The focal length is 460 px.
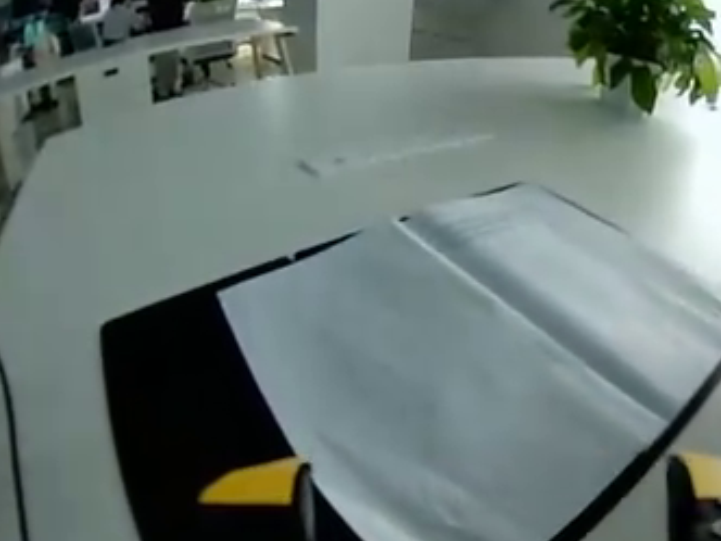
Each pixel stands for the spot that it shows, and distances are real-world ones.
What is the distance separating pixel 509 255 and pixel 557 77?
97.4 centimetres

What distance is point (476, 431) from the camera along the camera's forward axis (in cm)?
24.7

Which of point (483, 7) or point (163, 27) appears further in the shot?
point (163, 27)

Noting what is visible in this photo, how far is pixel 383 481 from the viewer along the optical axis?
0.23 m

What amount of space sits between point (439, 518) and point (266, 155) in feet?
1.73

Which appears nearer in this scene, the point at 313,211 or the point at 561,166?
the point at 313,211

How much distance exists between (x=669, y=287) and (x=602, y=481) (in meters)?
0.21

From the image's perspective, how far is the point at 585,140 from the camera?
655 mm

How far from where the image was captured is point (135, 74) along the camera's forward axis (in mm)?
1921

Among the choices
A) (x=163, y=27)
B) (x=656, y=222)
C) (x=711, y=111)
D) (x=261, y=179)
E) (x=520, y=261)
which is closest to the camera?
(x=520, y=261)

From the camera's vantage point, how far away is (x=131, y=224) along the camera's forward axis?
0.48 m

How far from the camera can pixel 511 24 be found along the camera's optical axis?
2.81m

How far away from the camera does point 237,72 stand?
3.92 metres

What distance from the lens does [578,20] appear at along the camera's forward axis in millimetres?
801

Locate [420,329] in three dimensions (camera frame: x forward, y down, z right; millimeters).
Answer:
(320, 41, 42)

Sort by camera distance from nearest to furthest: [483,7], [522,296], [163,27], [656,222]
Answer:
[522,296]
[656,222]
[483,7]
[163,27]

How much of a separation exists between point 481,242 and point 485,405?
0.556ft

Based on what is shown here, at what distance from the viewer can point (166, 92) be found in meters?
3.93

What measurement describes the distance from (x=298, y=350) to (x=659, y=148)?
2.254 feet

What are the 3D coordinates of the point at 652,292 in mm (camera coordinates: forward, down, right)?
(324, 20, 240)

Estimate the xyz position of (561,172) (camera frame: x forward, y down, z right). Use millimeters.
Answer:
(544, -129, 258)

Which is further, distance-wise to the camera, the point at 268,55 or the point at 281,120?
the point at 268,55

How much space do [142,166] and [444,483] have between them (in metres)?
0.61
